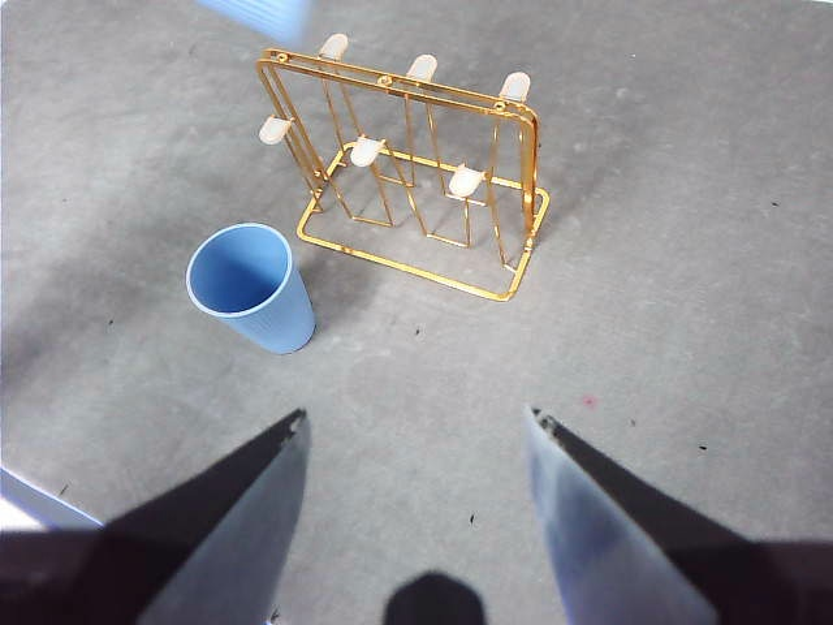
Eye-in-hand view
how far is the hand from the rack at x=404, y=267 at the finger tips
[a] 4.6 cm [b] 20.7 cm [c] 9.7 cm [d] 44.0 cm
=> d
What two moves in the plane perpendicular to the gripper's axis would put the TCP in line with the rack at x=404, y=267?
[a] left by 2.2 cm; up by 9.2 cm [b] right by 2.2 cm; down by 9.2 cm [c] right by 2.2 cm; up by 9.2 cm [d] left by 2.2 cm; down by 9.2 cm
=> d
